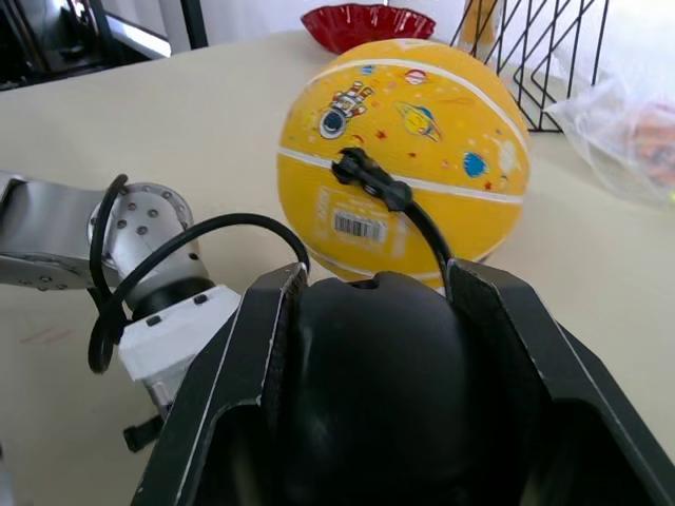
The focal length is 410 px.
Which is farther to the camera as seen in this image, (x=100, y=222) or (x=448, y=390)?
(x=100, y=222)

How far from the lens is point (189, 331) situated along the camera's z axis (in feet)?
0.609

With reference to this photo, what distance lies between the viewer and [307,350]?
7.0 cm

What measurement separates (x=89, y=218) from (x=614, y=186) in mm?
455

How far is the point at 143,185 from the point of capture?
261mm

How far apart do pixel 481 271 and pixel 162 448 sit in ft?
0.206

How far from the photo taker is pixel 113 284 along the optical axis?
0.812 feet

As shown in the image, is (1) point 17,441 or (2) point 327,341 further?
(1) point 17,441

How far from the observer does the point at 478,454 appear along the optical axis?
2.49 inches

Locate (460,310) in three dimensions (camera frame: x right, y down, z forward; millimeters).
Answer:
(25, 12, 84)

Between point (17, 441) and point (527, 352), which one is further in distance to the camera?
point (17, 441)

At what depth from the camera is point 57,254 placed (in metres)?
0.237

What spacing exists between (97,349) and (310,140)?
0.541ft

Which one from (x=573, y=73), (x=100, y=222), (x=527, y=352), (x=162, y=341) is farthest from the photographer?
(x=573, y=73)

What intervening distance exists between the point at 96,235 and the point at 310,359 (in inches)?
8.43

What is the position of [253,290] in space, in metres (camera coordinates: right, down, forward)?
(-0.016, 0.008, 0.078)

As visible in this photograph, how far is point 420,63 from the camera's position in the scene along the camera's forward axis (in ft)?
0.771

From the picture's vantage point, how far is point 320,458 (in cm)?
6.3

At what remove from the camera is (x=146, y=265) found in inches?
8.22

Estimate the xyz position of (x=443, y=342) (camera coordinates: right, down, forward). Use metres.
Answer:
(0.018, 0.016, 0.072)

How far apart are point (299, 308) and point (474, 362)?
33mm

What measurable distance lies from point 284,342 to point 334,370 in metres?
0.010

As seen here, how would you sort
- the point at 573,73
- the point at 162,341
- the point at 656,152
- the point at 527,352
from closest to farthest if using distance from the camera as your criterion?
the point at 527,352 → the point at 162,341 → the point at 656,152 → the point at 573,73
